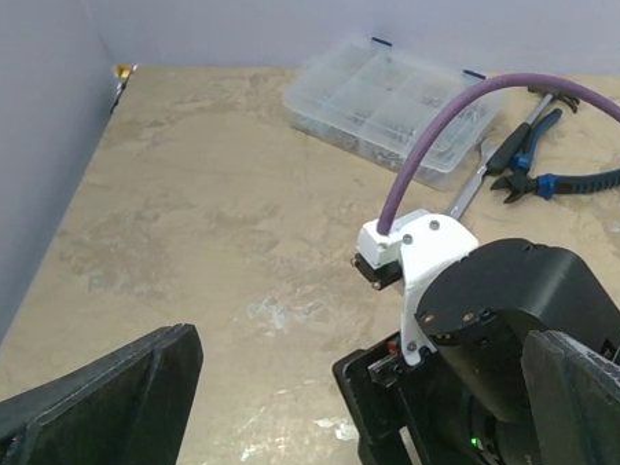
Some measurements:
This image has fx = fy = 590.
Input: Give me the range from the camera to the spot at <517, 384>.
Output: That's 21.9cm.
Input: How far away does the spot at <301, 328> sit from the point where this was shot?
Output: 49.6cm or so.
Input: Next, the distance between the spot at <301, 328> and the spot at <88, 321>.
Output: About 18.1cm.
